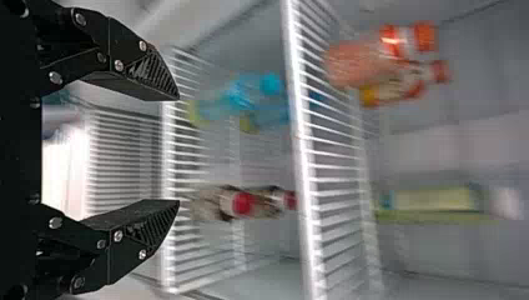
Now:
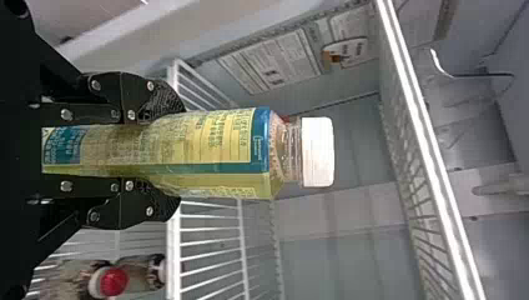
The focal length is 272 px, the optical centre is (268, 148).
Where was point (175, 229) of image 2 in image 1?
[301, 150]
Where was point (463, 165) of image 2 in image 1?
out of view
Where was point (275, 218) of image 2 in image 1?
[389, 153]
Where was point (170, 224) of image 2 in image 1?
[298, 144]
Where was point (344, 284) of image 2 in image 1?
[478, 225]
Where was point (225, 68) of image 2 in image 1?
out of view
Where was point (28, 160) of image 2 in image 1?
on the gripper
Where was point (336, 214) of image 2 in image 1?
[470, 147]
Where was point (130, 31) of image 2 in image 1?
out of view
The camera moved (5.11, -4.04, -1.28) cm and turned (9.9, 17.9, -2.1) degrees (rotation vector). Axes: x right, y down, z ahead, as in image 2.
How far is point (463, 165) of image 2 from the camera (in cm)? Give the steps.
In image 1: out of view, so can't triangulate
Estimated depth ≈ 51.1 cm
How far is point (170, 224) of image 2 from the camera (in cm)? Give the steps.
In image 1: (298, 144)
Lens distortion: small
Without the rotation = (298, 144) rotated by (-9.9, -17.9, 2.1) degrees = (211, 192)
Disparity in x = 211 − 170 = 41 px
Pixels from centre = 211 − 268 = -57 px
Depth = (focal length × move right − pixels from centre × move ahead) / disparity = (272 × 5.11 − (-57) × (-1.28)) / 41 = (1389.92 − 72.96) / 41 = 1316.96 / 41 = 32.1 cm
